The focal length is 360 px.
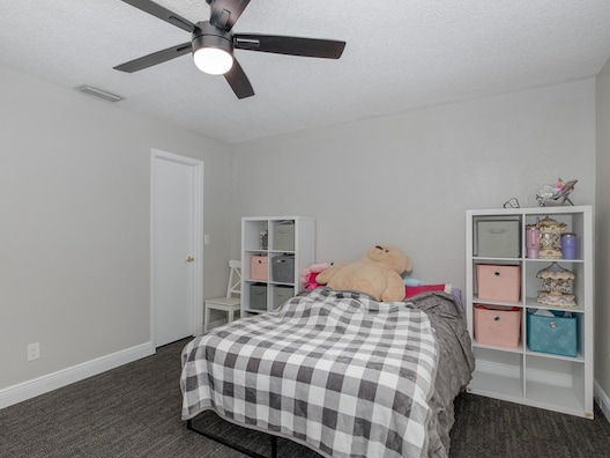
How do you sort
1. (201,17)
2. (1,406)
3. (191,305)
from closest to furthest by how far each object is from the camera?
(201,17)
(1,406)
(191,305)

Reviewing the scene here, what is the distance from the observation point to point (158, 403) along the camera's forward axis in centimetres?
257

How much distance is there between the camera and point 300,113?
3.55 metres

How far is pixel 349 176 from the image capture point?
3.83 m

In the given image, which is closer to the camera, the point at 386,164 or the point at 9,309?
the point at 9,309

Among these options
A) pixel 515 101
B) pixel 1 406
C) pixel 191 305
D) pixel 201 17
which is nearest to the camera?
pixel 201 17

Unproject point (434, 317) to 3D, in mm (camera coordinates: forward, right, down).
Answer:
(2626, 918, 627)

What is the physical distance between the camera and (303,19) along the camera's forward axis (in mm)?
1987

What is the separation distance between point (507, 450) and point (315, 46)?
2409 mm

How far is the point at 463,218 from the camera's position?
328 cm

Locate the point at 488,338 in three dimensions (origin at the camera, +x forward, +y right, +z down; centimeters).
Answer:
(285, 139, 83)

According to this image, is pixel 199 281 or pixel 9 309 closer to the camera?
pixel 9 309

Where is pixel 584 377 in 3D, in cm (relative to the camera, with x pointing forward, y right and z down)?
(261, 193, 103)

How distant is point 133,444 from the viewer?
207 centimetres

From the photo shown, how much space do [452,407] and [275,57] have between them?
2.41 metres

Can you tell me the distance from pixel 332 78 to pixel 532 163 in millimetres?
1782

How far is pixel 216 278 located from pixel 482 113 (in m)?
3.29

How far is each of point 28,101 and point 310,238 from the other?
2703 mm

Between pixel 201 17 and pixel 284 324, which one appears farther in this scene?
pixel 284 324

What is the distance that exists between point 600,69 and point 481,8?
4.70 feet

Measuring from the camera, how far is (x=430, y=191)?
3435 mm

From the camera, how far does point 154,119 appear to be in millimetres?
3590

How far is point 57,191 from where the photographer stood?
9.18 ft
